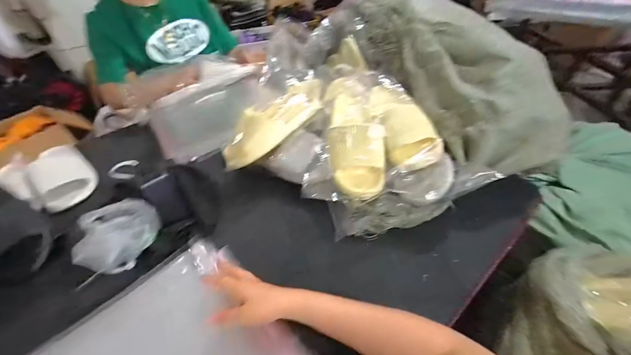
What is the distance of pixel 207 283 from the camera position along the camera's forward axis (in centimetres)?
42.3

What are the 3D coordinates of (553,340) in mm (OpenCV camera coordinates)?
(396, 271, 449)

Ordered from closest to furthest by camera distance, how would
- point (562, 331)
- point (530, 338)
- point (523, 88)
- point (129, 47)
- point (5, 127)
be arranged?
point (562, 331) → point (530, 338) → point (523, 88) → point (129, 47) → point (5, 127)

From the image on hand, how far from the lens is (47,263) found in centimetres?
53.2

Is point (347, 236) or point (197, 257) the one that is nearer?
point (197, 257)

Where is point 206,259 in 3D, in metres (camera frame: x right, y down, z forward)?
(-0.182, 0.137, 0.449)

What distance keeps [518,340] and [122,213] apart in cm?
79.5

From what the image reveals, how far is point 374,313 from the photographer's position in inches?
14.00

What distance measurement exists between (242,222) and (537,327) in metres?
0.582

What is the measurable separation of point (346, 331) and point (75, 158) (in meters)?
0.763

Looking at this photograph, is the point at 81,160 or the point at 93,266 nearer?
the point at 93,266

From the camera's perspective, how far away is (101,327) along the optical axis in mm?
404

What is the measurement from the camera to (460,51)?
0.646 meters

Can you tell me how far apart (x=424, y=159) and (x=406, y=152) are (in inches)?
3.15

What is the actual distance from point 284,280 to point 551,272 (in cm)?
51.0

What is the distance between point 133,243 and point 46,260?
226 mm

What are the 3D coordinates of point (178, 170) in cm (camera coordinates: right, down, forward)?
(-33.6, -1.6, 65.8)

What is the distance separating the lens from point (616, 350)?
0.359 meters

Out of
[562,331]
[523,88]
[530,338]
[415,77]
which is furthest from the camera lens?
[523,88]

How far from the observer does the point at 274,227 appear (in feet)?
1.811

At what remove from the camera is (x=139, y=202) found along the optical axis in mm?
529

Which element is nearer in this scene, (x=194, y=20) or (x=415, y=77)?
(x=415, y=77)

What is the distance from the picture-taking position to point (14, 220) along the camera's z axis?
1.725ft
